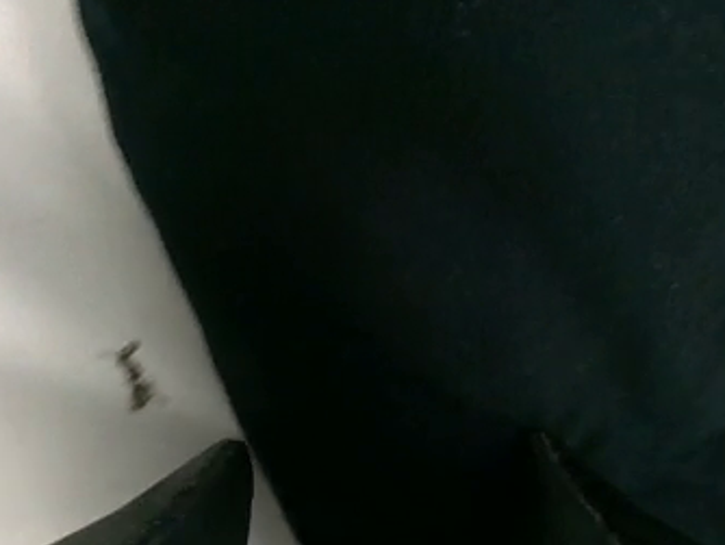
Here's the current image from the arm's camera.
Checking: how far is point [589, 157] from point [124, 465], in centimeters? Going straight from point [589, 157] to point [124, 465] covers 9 cm.
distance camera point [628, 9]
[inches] The z-distance from the camera to point [628, 9] is 5 in.
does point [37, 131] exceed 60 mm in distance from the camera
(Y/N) Y
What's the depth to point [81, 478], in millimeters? Looking through the camera, point [81, 478] is about 144 mm away.
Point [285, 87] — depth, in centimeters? In this image, the depth of point [285, 87] is roughly 11 cm.
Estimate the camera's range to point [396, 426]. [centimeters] The estimated depth of point [396, 426] from the camera is 13 cm.
